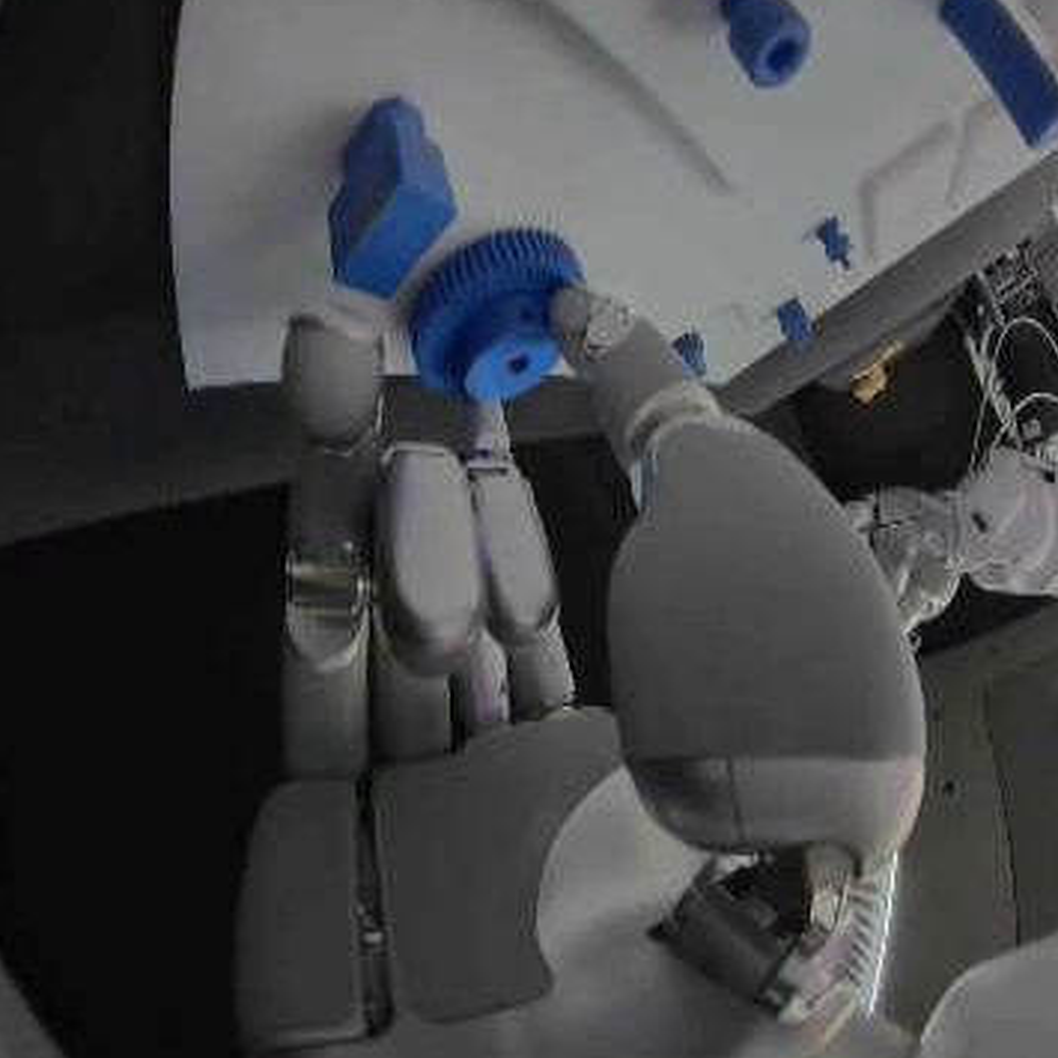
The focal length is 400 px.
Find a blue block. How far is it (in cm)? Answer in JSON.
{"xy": [394, 195], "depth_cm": 5.1}
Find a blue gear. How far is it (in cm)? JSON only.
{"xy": [490, 317], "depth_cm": 11.0}
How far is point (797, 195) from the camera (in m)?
0.132
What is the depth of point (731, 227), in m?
0.140
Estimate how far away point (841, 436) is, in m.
2.272
